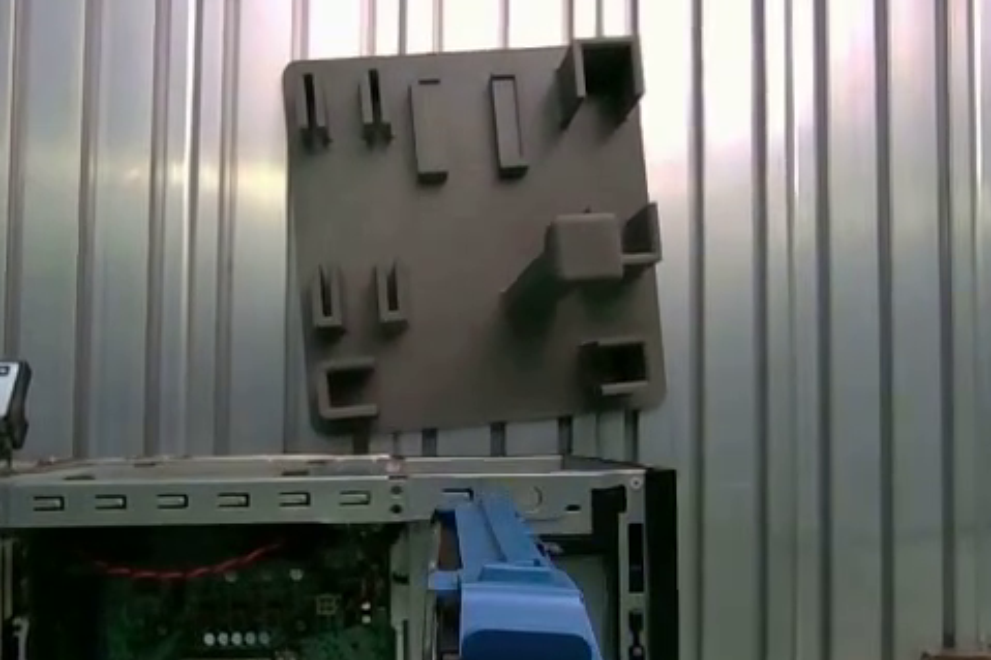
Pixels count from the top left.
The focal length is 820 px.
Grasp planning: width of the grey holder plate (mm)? 202
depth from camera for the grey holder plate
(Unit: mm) 473
